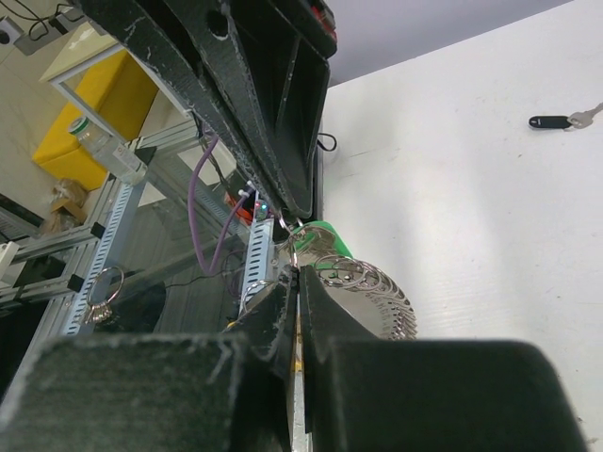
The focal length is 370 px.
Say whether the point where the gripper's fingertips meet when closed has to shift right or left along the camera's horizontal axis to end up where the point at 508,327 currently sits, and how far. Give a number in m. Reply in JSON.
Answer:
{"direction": "right", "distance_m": 0.209}

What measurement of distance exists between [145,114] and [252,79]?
9.700 feet

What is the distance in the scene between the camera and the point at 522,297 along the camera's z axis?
377 millimetres

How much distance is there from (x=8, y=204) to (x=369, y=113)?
2.416 metres

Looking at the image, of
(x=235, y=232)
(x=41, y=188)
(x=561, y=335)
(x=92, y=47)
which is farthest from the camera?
(x=41, y=188)

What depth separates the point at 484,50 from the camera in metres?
0.600

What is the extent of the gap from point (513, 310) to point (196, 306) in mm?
498

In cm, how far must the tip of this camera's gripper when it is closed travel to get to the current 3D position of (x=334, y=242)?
2.5

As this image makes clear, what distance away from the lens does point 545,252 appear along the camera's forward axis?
39.2 cm

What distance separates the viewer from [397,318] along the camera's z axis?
17.5cm

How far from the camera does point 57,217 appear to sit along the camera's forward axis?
7.354 feet

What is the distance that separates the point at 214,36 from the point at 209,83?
1.8 centimetres

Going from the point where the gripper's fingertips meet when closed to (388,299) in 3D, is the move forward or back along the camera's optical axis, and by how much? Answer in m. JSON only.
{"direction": "forward", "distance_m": 0.023}

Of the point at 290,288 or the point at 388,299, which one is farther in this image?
the point at 388,299

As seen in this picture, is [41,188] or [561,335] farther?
[41,188]

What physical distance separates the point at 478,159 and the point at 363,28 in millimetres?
367

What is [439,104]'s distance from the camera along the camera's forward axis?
577 millimetres

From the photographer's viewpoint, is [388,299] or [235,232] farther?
[235,232]

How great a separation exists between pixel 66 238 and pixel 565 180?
91.1cm

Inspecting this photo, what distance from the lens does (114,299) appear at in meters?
0.654

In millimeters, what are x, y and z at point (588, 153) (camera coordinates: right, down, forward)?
(341, -90, 433)

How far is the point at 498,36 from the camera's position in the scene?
1.989 ft

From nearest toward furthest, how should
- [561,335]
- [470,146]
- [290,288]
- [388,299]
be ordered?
[290,288], [388,299], [561,335], [470,146]

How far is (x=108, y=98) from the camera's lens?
2.434m

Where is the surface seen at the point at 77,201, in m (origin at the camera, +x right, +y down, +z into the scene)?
(-1.467, -0.174, 2.369)

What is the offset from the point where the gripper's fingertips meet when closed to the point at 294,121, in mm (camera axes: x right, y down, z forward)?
(-2, -67, 19)

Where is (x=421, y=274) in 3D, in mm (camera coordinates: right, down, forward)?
(141, 55, 435)
